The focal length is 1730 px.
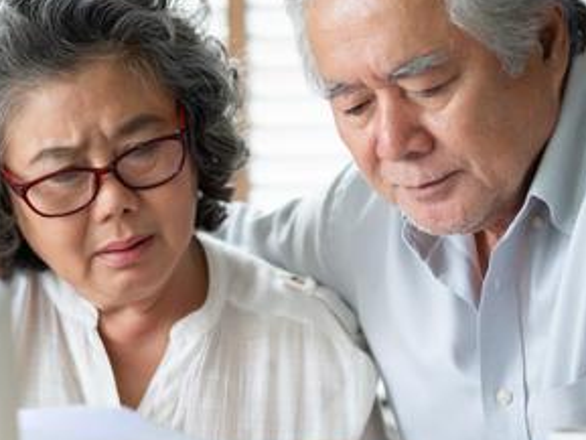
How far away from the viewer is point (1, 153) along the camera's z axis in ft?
7.36

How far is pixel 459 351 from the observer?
2.23m

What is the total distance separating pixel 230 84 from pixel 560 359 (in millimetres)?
626

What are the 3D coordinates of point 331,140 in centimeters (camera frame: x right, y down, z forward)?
(8, -16, 350)

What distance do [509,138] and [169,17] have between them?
0.49m

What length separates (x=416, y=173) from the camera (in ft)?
6.95

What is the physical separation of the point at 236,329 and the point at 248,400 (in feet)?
0.32

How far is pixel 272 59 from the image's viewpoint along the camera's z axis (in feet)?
11.4

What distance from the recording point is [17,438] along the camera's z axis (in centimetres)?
144

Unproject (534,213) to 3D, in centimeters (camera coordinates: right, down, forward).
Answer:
(30, -1, 216)

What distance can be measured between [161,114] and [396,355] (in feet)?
1.45

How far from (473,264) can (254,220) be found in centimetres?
42

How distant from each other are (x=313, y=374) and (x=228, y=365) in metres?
0.11

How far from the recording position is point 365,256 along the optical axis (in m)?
2.37

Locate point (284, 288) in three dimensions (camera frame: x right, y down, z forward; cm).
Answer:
(-1, 9, 231)

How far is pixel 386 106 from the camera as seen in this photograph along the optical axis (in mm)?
2090

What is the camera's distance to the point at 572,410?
6.70 ft

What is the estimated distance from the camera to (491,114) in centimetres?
211
